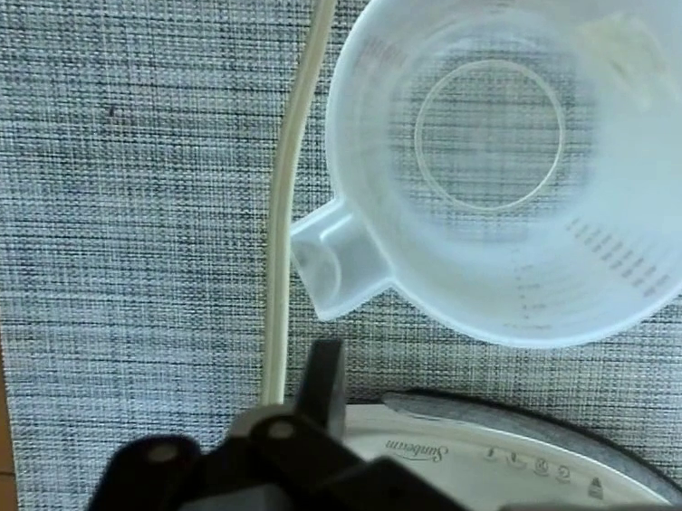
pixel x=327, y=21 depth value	31.2 cm
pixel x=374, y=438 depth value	31.9 cm
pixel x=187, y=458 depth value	10.8 cm
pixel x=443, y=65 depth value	31.7 cm
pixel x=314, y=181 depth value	33.5 cm
